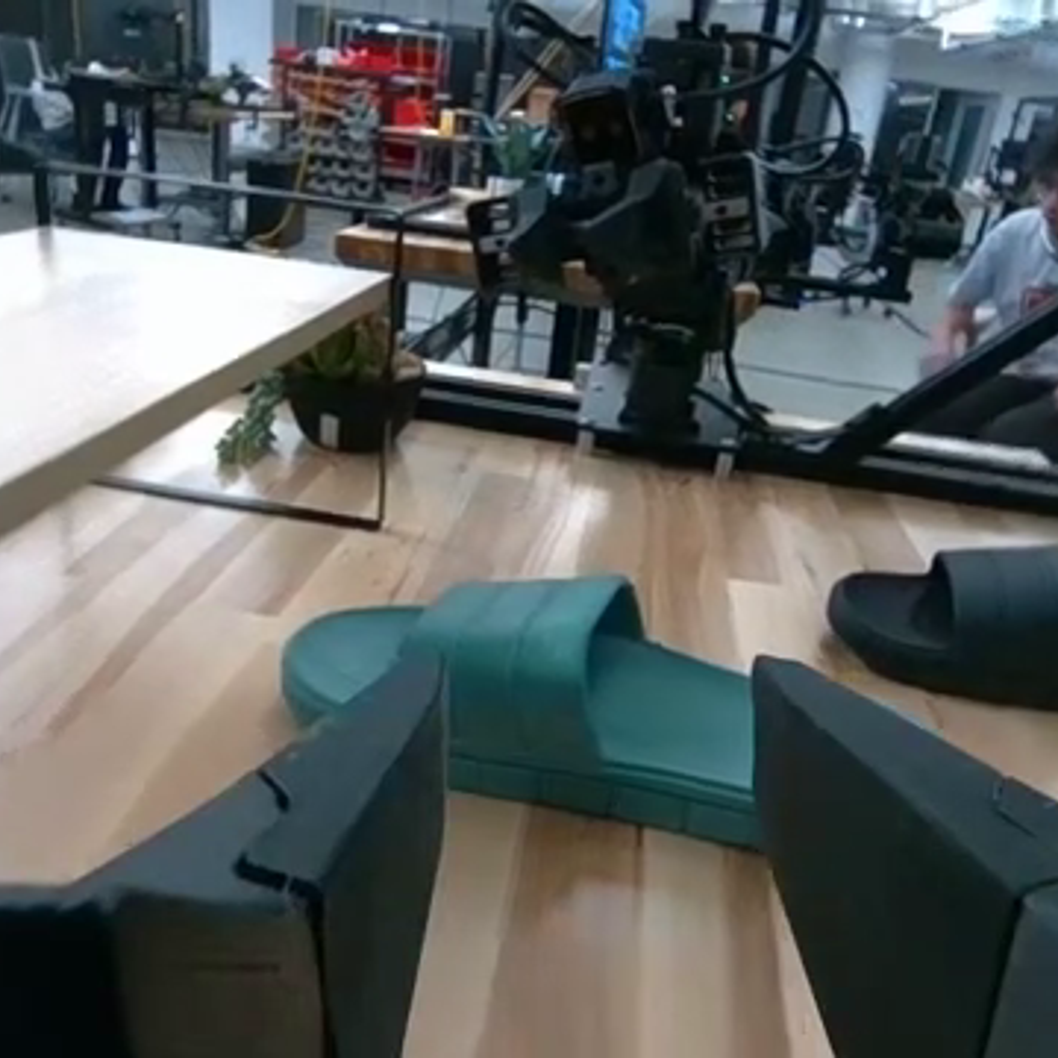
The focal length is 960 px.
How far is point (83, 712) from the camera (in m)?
0.38
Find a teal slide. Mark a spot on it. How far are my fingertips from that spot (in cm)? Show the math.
Where the fingertips would meet: at (615, 704), depth ≈ 11.0 cm
Teal slide: at (556, 683), depth ≈ 35.3 cm
Ahead = object depth - fingertip depth = 35.3 - 11.0 = 24.3 cm
Right of the fingertips ≈ 0.1 cm
Down from the fingertips ≈ 3.5 cm
Total distance = √(ahead² + right² + down²) = √(24.3² + 0.1² + 3.5²) = 24.6 cm
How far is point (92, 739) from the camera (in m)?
0.37
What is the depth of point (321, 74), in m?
4.60
